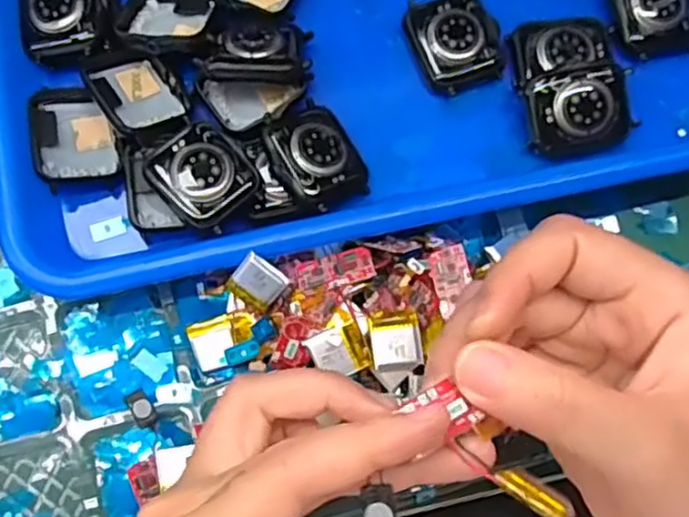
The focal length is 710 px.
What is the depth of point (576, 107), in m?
0.293
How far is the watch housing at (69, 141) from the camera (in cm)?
29.5
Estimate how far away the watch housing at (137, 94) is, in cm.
29.4
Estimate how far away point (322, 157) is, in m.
0.285
